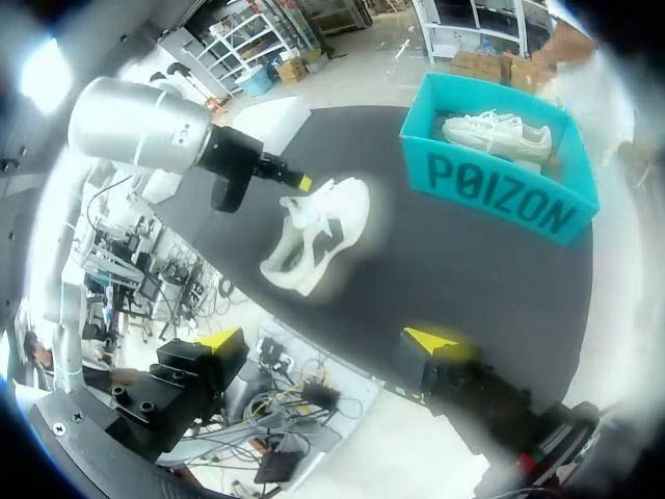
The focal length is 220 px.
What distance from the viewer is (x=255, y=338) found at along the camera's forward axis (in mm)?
1370

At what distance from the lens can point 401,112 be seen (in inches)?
21.68

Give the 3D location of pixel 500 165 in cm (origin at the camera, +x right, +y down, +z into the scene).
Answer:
(27.3, -13.5, 24.2)

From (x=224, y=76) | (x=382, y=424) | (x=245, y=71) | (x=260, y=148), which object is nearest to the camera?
(x=260, y=148)

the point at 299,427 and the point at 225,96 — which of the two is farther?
the point at 225,96

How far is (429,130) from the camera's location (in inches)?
17.83

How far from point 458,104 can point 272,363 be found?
55.48 inches

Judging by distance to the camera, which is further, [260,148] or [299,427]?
[299,427]

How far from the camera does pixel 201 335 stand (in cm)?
162.7

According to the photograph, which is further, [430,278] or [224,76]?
[224,76]

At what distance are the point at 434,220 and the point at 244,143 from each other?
37.6 cm

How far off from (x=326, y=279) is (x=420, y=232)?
22.0 centimetres

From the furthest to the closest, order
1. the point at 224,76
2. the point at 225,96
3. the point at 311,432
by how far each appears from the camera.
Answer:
the point at 225,96, the point at 224,76, the point at 311,432

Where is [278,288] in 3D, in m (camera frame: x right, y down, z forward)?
(-0.112, 0.087, 0.515)

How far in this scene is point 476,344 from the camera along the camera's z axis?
29.7 centimetres

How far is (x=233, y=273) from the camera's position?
1.970 feet

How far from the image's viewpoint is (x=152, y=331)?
2.08 m

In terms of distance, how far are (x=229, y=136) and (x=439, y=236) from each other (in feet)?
1.32

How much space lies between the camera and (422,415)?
32.07 inches

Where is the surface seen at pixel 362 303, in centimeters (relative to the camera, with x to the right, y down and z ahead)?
(7.2, 10.0, 42.0)

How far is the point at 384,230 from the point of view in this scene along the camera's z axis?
0.45 meters

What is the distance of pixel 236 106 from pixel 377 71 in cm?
291.7

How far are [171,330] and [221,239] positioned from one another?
197.9 cm
